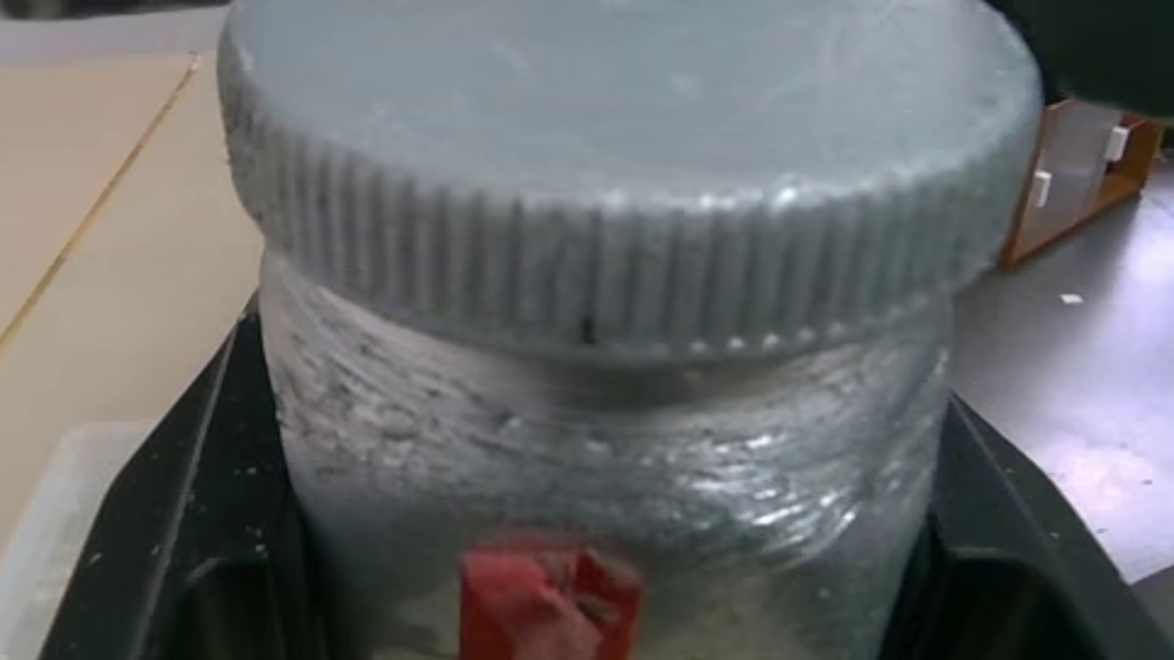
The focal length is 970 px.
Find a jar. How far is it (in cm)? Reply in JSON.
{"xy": [507, 225], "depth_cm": 5.0}
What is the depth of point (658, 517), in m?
0.055
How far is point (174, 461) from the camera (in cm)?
6.7
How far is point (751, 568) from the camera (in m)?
0.056
